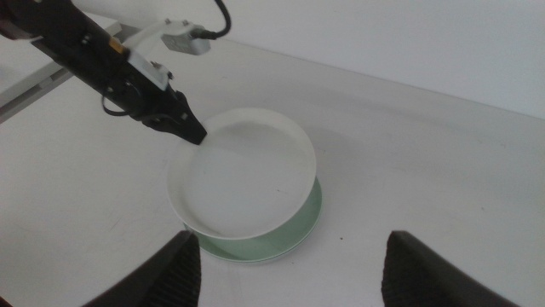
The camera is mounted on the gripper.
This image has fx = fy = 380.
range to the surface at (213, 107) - 658 millimetres
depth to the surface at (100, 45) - 367 millimetres
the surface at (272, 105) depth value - 648 millimetres
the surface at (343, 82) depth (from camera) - 674 millimetres
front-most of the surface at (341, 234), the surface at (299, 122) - The surface at (341, 234)
